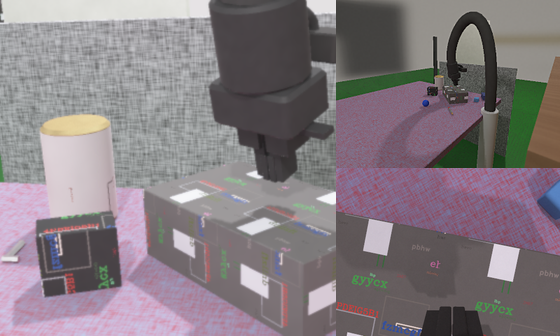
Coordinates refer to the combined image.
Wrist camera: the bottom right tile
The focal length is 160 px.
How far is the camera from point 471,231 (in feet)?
0.593

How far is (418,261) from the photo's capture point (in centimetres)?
11.7

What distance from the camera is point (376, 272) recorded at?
11.9cm

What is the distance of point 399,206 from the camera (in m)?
0.188

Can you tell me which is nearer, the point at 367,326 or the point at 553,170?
the point at 367,326

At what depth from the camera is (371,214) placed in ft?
0.626

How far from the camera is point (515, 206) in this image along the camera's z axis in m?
0.177

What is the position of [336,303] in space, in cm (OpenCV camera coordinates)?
(-8.1, 3.7, 12.2)

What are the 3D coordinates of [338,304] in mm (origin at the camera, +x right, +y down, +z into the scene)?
(-79, 38, 121)

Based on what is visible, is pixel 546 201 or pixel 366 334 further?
pixel 546 201

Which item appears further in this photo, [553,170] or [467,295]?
[553,170]

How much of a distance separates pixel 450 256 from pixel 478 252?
20 millimetres

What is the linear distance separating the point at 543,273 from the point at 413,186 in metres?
0.156

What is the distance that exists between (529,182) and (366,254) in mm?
175

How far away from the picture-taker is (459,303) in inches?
4.49

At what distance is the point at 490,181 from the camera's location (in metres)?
0.180

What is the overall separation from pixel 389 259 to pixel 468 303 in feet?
0.209
